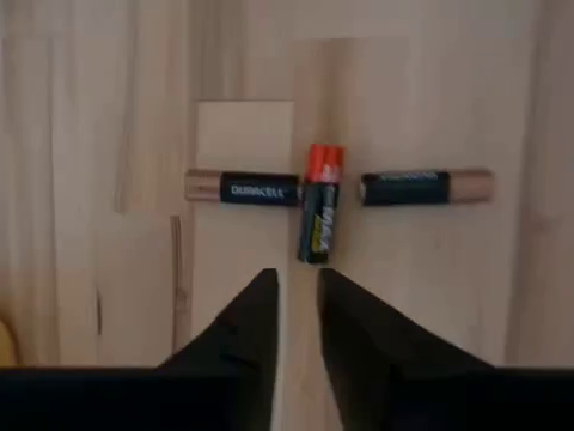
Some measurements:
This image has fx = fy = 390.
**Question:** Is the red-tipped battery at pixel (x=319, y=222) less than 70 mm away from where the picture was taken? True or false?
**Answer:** False

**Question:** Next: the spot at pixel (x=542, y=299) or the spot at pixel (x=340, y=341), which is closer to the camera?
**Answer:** The spot at pixel (x=340, y=341)

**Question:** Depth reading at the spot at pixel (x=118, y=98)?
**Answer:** 170 mm

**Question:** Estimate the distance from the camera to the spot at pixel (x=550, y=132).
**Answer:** 159 mm

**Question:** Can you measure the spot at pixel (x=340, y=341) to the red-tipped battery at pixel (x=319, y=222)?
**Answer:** 76 mm

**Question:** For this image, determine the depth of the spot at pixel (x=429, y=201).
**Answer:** 154 mm

